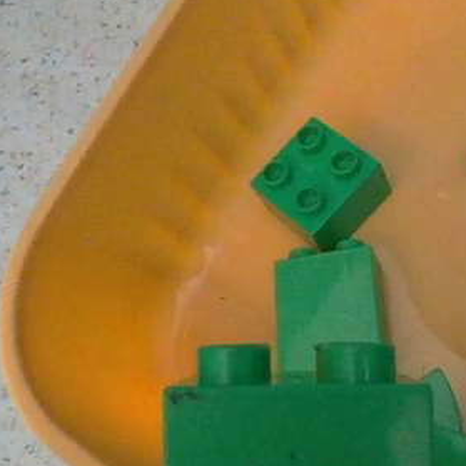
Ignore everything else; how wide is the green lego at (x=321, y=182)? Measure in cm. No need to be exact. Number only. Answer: 4
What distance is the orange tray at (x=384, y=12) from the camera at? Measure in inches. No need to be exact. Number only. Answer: 10
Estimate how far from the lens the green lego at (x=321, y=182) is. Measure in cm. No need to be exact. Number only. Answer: 21
